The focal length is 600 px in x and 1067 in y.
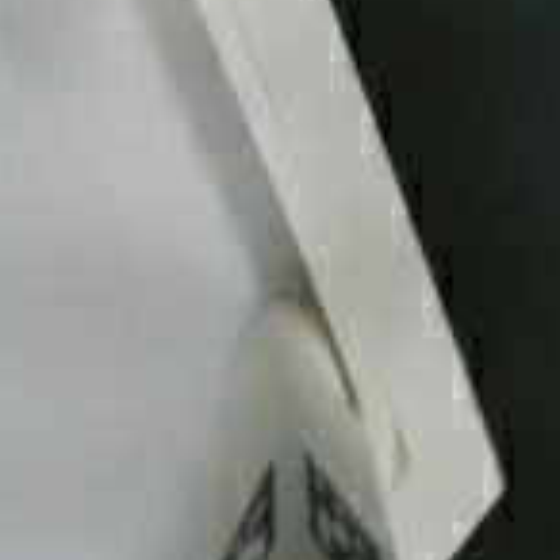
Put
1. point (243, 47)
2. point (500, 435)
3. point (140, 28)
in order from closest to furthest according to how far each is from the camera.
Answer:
point (243, 47), point (140, 28), point (500, 435)

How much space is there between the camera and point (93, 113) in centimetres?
18.1

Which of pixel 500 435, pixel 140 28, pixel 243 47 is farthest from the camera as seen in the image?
pixel 500 435

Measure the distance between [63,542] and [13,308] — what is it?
44 millimetres

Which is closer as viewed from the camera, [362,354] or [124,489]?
[362,354]

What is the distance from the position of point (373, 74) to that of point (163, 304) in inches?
2.96

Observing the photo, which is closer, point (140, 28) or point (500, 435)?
point (140, 28)

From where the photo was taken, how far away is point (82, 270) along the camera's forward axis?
0.612ft

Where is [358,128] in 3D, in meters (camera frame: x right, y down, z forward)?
(0.021, -0.022, 0.159)

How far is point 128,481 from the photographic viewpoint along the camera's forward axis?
0.639ft

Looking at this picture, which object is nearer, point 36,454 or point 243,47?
point 243,47

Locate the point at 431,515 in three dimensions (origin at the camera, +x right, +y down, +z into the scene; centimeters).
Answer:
(4.4, 3.9, 17.2)

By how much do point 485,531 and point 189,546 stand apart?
3.95 inches

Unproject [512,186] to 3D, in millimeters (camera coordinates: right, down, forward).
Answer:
(74, -17, 189)

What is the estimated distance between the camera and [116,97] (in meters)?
0.18

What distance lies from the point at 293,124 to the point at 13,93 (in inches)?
3.19

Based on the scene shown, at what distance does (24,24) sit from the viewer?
0.18m

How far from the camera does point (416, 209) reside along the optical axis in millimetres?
189

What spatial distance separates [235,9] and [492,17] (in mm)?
81

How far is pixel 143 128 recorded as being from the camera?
0.18m

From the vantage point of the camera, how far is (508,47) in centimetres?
18.4

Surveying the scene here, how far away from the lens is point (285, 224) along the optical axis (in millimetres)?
187

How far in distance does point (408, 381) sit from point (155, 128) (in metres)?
0.08
